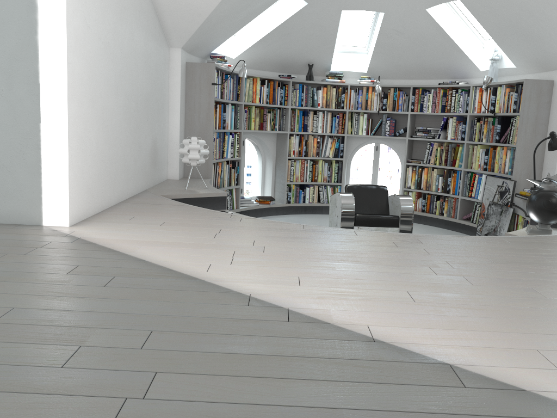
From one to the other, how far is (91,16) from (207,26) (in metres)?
2.09

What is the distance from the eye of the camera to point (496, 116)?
20.3 feet

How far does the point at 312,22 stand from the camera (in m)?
6.52

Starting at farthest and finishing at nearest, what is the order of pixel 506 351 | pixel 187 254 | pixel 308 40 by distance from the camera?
pixel 308 40 > pixel 187 254 > pixel 506 351

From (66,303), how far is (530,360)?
1614mm

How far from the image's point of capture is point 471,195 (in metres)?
6.65

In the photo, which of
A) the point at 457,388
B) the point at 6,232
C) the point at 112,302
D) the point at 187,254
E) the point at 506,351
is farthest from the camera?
the point at 6,232

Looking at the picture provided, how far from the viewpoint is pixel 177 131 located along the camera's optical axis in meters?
5.51

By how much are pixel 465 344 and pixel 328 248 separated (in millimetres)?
1241

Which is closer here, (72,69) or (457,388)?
(457,388)

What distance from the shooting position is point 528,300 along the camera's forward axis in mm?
2074

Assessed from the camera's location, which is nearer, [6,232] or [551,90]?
[6,232]

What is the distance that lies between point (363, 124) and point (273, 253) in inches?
217

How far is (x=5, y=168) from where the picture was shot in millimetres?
2953

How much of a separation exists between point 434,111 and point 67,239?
5.73 metres

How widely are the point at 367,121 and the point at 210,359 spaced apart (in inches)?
256

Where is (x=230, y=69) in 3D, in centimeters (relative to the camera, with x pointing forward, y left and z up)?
(623, 62, 161)

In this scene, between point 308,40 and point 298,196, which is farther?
point 298,196

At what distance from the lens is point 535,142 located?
5.76 metres

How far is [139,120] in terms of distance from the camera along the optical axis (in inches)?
172

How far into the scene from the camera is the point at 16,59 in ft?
9.38

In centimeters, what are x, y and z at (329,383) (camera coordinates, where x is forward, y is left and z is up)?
(133, -14, -52)

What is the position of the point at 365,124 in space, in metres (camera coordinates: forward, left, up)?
(7.51, -1.35, 1.08)
